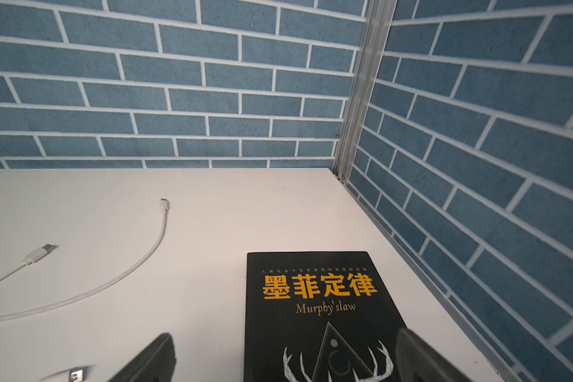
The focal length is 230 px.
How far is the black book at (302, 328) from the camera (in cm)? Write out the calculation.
True span ~ 14.5 cm
Opposite edges: (244, 328), (401, 328)
Span in pixels = 401 - 244 = 157 px
Distance from the camera = focal length * true span / span in pixels = 230 * 14.5 / 157 = 21.2 cm
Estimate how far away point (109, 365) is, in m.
0.17
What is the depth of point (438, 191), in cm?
32.9
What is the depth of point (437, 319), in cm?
23.9
